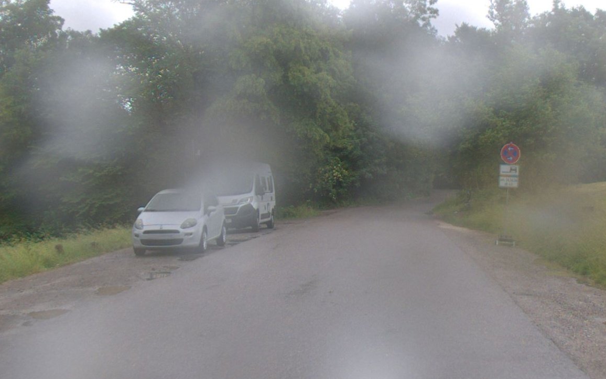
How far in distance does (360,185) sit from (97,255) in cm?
4919

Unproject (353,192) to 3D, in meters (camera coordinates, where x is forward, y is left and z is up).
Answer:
(69.35, -4.13, -0.24)

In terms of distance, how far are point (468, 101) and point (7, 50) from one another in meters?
33.0

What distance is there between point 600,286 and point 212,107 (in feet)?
112

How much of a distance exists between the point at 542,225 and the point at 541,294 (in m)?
12.1

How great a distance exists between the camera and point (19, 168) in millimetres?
51110

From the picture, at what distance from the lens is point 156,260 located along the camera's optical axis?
64.4 feet

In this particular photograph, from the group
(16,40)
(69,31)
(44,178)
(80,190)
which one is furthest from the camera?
(69,31)

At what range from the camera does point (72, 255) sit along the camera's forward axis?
19.8 meters

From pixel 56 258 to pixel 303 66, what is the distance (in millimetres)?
28997

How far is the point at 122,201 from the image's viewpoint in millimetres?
49112

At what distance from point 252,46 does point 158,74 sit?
547 centimetres

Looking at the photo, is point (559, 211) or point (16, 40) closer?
point (559, 211)

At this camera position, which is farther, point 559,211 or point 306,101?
point 306,101

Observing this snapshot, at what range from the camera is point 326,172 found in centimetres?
6395

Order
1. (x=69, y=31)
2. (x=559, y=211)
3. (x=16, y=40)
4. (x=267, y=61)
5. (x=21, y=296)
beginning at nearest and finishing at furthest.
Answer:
(x=21, y=296) < (x=559, y=211) < (x=267, y=61) < (x=16, y=40) < (x=69, y=31)

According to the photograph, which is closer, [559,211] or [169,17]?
[559,211]

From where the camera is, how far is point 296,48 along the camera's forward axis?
4830cm

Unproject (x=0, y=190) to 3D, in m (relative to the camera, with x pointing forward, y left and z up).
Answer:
(50.66, 17.50, -0.04)

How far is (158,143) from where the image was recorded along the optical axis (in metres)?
48.4

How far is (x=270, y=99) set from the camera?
1818 inches

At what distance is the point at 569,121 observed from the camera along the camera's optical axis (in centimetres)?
3660

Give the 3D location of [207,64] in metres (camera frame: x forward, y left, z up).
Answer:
(47.73, 5.26, 6.62)
